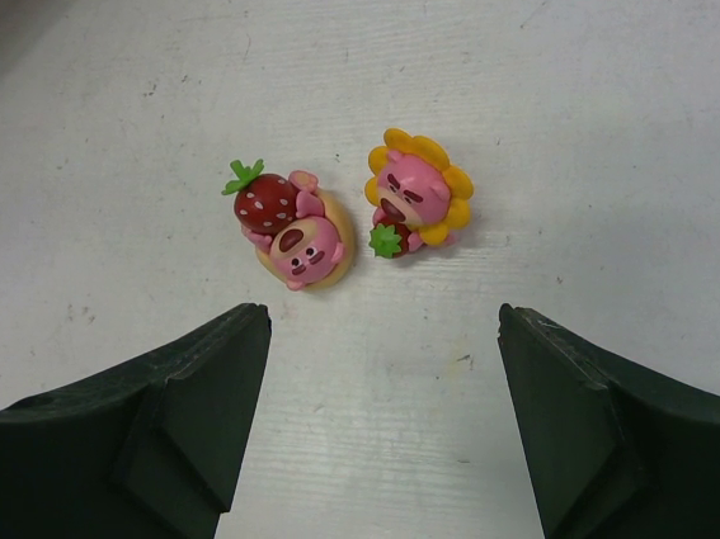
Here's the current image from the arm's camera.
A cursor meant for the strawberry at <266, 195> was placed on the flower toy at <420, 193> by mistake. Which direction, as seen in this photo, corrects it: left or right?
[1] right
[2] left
2
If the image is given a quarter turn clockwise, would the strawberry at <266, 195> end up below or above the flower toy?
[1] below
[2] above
2
